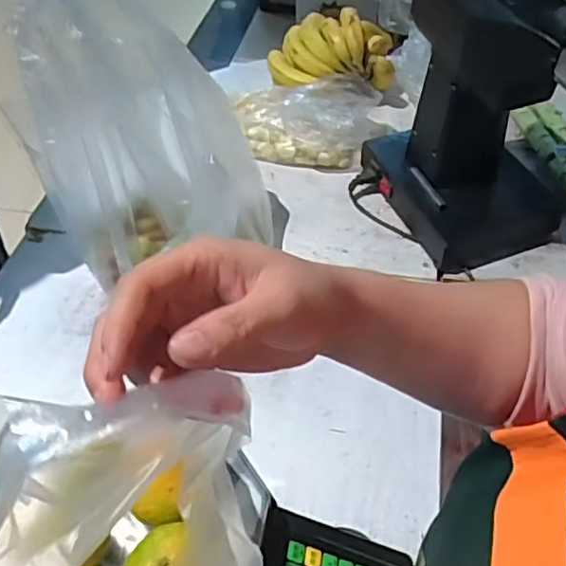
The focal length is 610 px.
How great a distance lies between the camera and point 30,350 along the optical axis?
0.794 m

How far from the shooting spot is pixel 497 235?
2.814 feet

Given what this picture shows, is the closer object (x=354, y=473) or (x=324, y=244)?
(x=354, y=473)

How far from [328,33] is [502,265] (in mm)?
509

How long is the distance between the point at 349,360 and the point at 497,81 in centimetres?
47.0

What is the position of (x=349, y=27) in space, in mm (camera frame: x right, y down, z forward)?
(114, -439, 1025)

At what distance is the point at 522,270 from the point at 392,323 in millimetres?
606

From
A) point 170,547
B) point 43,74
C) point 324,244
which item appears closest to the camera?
point 170,547

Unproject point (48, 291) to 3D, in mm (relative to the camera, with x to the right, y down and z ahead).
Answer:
(-318, 10, 857)

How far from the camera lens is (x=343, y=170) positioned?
1042mm

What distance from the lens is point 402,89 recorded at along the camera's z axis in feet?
3.651

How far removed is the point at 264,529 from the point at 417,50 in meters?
0.868

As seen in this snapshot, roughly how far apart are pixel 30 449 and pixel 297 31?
0.999 m

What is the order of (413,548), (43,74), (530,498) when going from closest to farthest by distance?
(530,498)
(413,548)
(43,74)

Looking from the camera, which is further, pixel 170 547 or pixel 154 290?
pixel 170 547

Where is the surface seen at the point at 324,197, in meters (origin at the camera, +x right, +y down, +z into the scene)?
(0.067, -0.136, 0.965)

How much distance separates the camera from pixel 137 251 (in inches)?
32.67

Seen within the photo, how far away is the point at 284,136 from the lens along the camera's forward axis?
39.84 inches

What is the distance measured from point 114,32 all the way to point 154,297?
553mm

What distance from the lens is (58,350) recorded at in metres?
0.795

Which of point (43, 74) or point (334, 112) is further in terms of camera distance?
point (334, 112)

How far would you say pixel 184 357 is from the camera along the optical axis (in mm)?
250

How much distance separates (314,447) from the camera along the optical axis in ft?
2.313
